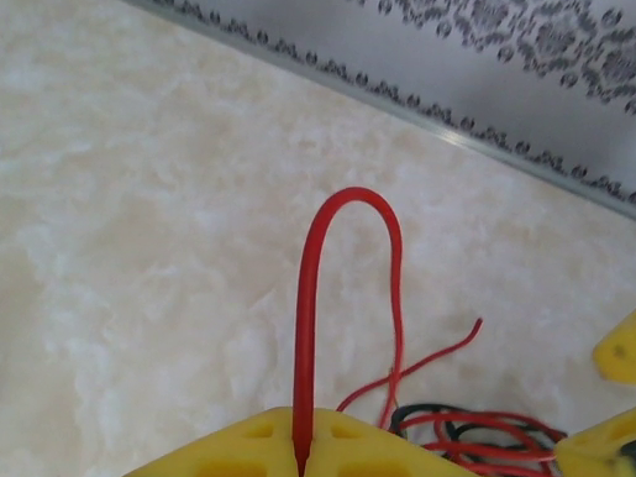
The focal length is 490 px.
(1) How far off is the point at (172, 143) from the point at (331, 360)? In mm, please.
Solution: 198mm
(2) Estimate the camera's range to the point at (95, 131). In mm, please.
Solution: 350mm
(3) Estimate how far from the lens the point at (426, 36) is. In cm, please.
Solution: 46.8cm
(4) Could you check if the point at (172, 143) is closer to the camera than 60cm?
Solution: yes
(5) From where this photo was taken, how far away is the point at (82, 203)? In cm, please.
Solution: 30.9cm
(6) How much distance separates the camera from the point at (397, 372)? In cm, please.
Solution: 27.7cm
